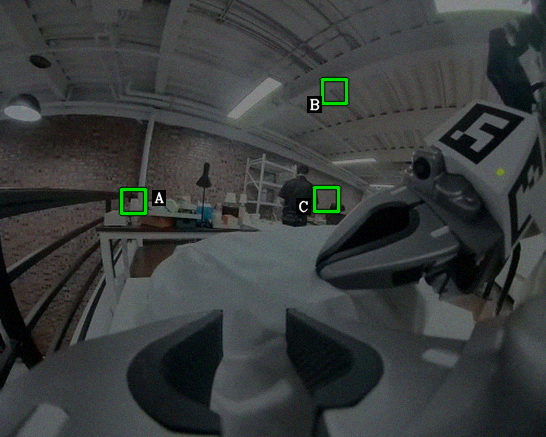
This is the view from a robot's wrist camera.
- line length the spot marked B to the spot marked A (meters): 3.2
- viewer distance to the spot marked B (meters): 2.3
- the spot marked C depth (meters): 5.7
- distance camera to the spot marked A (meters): 1.0
